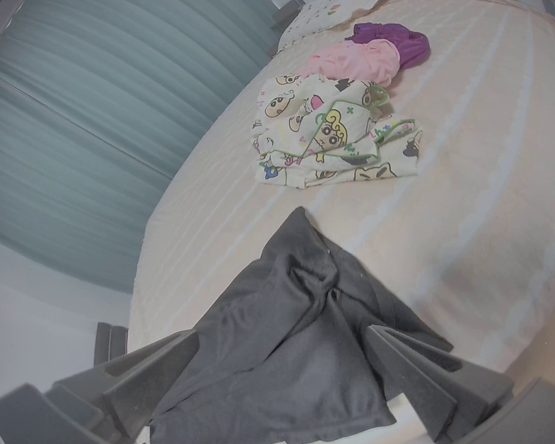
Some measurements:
Input: Tell which is farther away: the surface at (x=147, y=371) or the surface at (x=310, y=272).
Output: The surface at (x=310, y=272).
Input: What's the camera depth reading for the surface at (x=340, y=341)?
Output: 12.4cm.
Input: Need to know the nearer one: the surface at (x=416, y=187) or the surface at (x=120, y=280).
Output: The surface at (x=416, y=187).
Input: Depth reading at the surface at (x=315, y=351)?
Output: 13.1cm.
